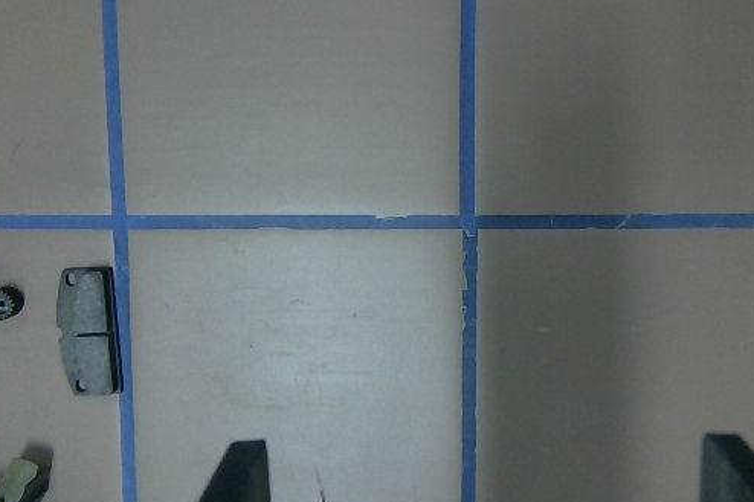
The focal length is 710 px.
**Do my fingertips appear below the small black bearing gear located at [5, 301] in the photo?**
yes

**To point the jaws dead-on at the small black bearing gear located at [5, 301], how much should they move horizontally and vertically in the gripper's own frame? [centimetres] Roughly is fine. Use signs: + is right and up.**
(-30, -5)

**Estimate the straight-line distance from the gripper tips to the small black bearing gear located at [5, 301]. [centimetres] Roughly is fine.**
44

